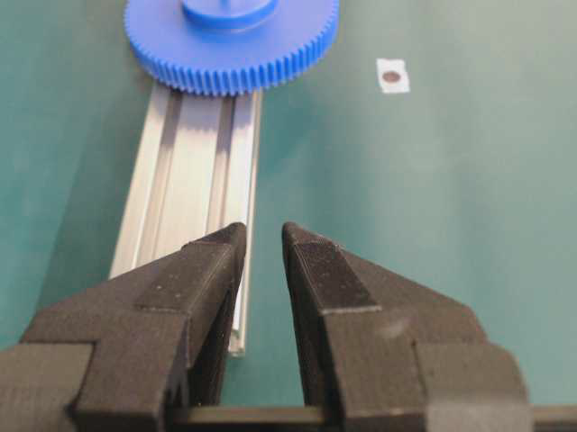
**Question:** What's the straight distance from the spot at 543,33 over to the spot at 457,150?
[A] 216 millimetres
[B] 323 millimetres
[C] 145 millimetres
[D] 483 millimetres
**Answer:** C

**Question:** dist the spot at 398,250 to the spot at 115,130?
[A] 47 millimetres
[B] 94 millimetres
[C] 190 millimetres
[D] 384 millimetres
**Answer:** C

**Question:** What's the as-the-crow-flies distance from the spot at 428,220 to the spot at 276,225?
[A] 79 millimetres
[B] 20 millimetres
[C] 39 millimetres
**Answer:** A

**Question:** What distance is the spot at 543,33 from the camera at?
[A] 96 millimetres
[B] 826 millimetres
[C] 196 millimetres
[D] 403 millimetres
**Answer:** D

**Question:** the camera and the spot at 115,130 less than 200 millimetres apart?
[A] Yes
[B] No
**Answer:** B

